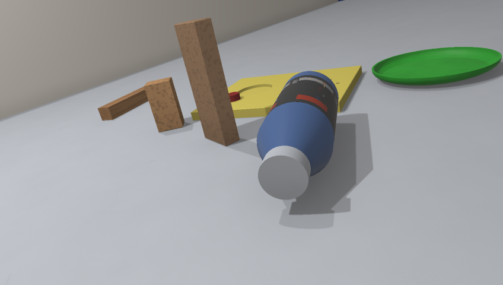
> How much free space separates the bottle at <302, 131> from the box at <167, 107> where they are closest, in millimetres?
Approximately 138 mm.
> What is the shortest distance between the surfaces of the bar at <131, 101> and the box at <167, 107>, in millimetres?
Approximately 131 mm.
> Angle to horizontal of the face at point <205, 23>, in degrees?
Approximately 90 degrees.
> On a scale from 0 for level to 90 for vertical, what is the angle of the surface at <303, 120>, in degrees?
Approximately 37 degrees.
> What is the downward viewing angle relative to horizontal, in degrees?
Approximately 22 degrees.
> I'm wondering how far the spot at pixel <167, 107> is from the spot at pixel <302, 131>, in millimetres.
Approximately 237 mm.
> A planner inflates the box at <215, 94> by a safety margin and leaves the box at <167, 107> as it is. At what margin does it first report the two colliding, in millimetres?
Approximately 62 mm.
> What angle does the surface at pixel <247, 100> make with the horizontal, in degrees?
Approximately 0 degrees.
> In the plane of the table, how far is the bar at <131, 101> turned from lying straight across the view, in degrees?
Approximately 67 degrees.
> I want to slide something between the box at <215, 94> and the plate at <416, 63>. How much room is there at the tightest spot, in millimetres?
Approximately 182 mm.
